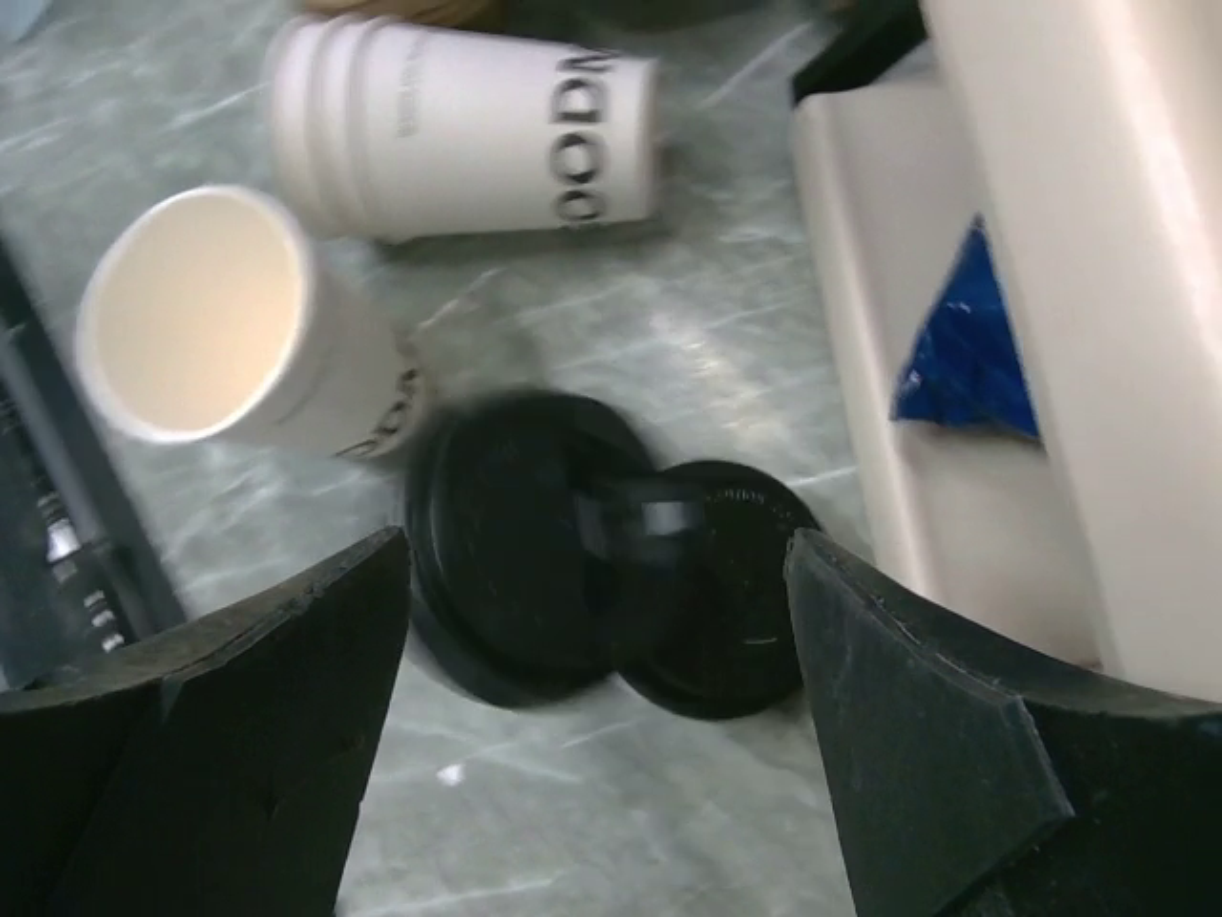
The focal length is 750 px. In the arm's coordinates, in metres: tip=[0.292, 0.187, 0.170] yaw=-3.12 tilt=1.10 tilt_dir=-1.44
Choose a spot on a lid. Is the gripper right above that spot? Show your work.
Lid: at (728, 667)
Spot straight below the gripper: (698, 581)
Offset right in the picture: about 0.014 m
Offset up in the picture: about -0.030 m
Picture right, in the arm's axes = (cos(yaw), sin(yaw)) = (cos(-3.12), sin(-3.12)) = (-1.000, -0.022)
Picture up, in the arm's axes = (-sin(yaw), cos(yaw)) = (0.022, -1.000)
Move = offset right * picture right + offset up * picture up = 0.014 * (-1.000, -0.022) + (-0.030) * (0.022, -1.000) = (-0.015, 0.030) m
New position = tip + move = (0.292, 0.187) + (-0.015, 0.030) = (0.277, 0.217) m
Distance to move = sqrt((-0.015)^2 + 0.030^2) = 0.034 m
Lined up (within 0.02 m)? 0.034 >= 0.02, so no
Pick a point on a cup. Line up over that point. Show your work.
Cup: at (218, 333)
Spot straight below the gripper: (698, 581)
Offset right in the picture: about -0.148 m
Offset up in the picture: about 0.079 m
Picture right, in the arm's axes = (cos(yaw), sin(yaw)) = (cos(-3.12), sin(-3.12)) = (-1.000, -0.022)
Picture up, in the arm's axes = (-sin(yaw), cos(yaw)) = (0.022, -1.000)
Move = offset right * picture right + offset up * picture up = -0.148 * (-1.000, -0.022) + 0.079 * (0.022, -1.000) = (0.150, -0.076) m
New position = tip + move = (0.292, 0.187) + (0.150, -0.076) = (0.442, 0.111) m
Distance to move = sqrt(0.150^2 + (-0.076)^2) = 0.168 m
Lined up before moving (within 0.02 m)? 0.168 >= 0.02, so no
